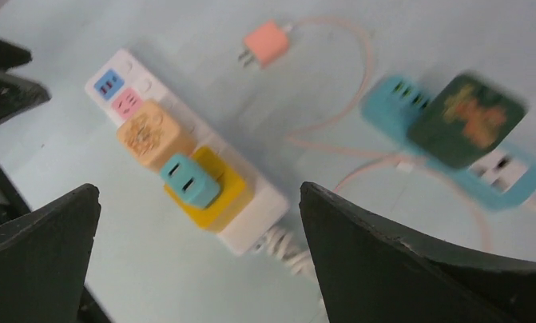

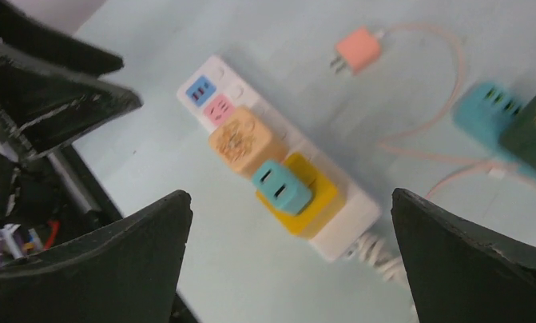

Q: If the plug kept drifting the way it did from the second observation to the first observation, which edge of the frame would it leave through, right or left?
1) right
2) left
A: 2
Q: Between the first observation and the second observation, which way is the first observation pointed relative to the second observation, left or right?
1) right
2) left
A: 1
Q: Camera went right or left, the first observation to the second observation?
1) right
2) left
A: 2
